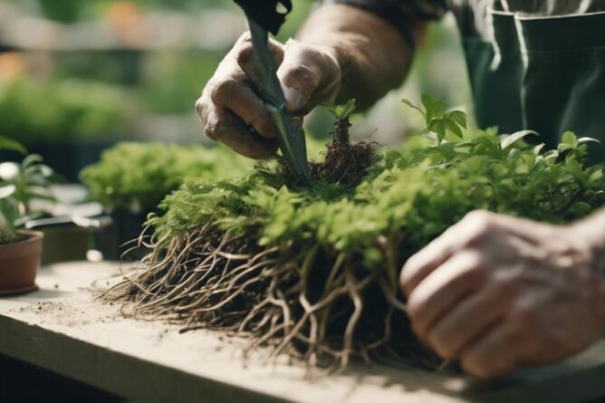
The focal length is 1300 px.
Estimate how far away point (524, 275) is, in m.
0.68
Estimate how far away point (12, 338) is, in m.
0.88
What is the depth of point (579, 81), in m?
0.99
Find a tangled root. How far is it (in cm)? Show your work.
Pixel: (276, 300)
Endpoints: (102, 294), (439, 362)
Span in the image = √((439 − 102)² + (362 − 294)²) = 344 px
Real span ≈ 20.9 cm
Distance = focal length × real span ÷ span in the image = 1300 × 20.9 ÷ 344 = 79.0 cm
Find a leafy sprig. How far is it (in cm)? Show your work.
Pixel: (439, 119)
Endpoints: (404, 99), (463, 133)
Span in the image = √((463 − 404)² + (133 − 99)²) = 68 px
Real span ≈ 4.7 cm
Distance = focal length × real span ÷ span in the image = 1300 × 4.7 ÷ 68 = 89.9 cm
